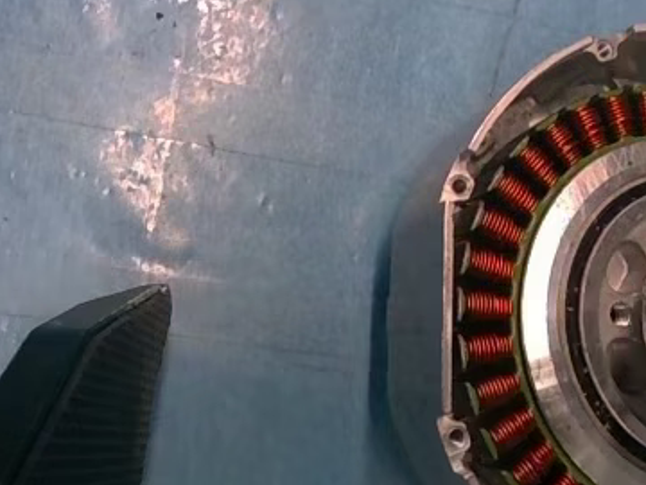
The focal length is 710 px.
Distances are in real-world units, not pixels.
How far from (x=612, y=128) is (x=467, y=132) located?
2.9cm

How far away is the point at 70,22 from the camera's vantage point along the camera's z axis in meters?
0.12

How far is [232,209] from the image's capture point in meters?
0.12

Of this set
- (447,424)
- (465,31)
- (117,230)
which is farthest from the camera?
(465,31)

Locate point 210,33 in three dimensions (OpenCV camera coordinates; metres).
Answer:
(-0.020, -0.037, 0.124)

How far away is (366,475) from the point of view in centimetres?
12.0

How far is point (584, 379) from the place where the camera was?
0.10 m

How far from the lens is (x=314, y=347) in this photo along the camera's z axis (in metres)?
0.12

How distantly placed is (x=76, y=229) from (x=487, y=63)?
0.08m

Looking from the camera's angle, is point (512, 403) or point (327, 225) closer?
point (512, 403)

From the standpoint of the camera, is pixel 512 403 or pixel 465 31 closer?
pixel 512 403

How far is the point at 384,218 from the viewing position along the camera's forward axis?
12.7 cm

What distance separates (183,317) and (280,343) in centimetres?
1.7

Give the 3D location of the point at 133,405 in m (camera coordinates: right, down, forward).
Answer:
(-0.023, 0.020, 0.086)

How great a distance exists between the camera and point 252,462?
116mm

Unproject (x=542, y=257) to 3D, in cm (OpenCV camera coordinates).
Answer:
(3.3, 0.2, 10.6)

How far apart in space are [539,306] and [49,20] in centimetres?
9.1

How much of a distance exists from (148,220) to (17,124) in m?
0.03

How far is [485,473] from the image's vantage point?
0.341 ft

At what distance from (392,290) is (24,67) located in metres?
0.07

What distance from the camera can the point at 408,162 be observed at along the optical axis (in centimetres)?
13.0

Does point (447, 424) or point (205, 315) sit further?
point (205, 315)

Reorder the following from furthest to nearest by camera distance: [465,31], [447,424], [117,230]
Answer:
1. [465,31]
2. [117,230]
3. [447,424]
